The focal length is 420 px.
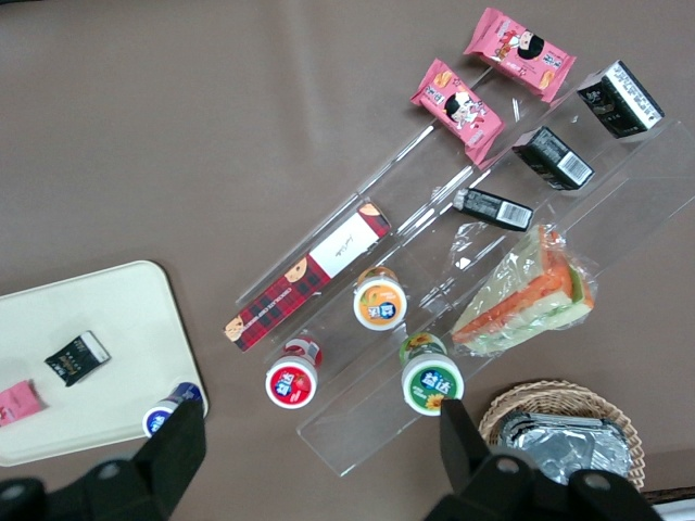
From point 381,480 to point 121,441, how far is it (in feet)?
1.374

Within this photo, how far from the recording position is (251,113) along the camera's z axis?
57.6 cm

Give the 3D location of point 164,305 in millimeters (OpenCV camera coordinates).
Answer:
(-280, 66, 622)

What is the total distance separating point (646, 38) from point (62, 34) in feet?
2.556

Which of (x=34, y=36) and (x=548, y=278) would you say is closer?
(x=548, y=278)

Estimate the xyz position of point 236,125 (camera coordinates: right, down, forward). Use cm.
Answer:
(-16.1, -18.9, 57.9)

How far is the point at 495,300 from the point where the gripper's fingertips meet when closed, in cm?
28.2

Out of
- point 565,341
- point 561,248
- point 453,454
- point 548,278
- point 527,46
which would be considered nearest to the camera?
point 453,454

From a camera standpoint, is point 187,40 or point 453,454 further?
point 187,40

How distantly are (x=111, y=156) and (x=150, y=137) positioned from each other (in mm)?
65

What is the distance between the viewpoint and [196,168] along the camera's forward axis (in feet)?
1.939

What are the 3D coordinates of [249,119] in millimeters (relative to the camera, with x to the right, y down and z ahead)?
(-142, -196, 577)

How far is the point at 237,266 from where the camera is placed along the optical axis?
61.0 centimetres

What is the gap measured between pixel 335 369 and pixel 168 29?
0.530 metres

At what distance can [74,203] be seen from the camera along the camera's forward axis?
0.607 meters

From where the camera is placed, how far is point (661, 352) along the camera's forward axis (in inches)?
23.59

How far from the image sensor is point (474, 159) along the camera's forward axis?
520mm

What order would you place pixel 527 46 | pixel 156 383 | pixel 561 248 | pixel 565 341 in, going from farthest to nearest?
pixel 156 383
pixel 565 341
pixel 527 46
pixel 561 248

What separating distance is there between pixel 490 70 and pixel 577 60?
0.111 meters

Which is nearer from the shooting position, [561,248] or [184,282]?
[561,248]

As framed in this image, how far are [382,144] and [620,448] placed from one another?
507 millimetres

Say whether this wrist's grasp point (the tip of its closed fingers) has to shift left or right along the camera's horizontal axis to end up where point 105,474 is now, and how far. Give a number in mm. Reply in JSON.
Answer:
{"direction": "left", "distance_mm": 46}

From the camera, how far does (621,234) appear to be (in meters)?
0.577

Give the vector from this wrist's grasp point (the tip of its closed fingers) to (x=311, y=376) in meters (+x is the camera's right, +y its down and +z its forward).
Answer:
(-0.034, 0.070, 0.294)

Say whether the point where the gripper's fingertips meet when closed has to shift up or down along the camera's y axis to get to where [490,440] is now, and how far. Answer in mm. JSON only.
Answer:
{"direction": "down", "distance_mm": 195}

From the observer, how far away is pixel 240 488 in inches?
26.22

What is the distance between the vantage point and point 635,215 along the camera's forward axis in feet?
1.874
